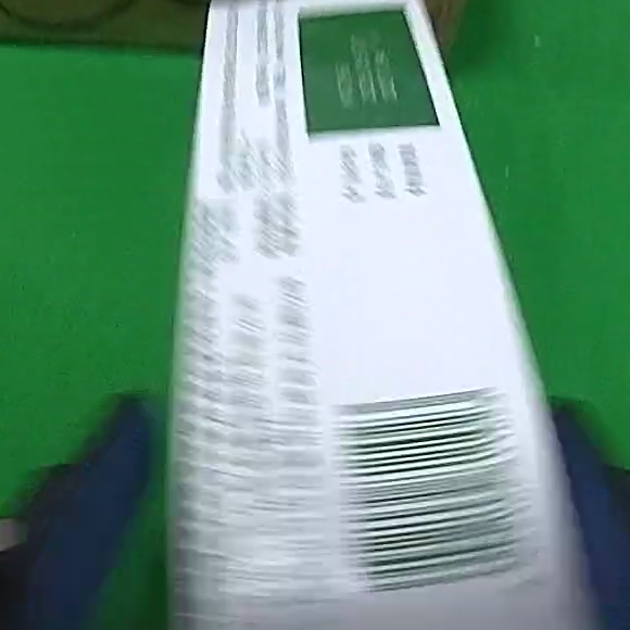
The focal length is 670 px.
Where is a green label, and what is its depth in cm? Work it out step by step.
Location: (361, 59)
Edge pixels: (302, 76), (421, 65)
Span in pixels = sqrt((421 - 302)^2 + (76 - 65)^2) = 120 px
Real span: about 2.7 cm
Distance = focal length * real span / span in pixels = 670 * 2.7 / 120 = 15.1 cm
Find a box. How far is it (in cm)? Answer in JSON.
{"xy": [373, 529], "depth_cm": 8.7}
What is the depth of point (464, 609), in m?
0.079
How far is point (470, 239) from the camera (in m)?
0.116
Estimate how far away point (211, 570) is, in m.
0.083
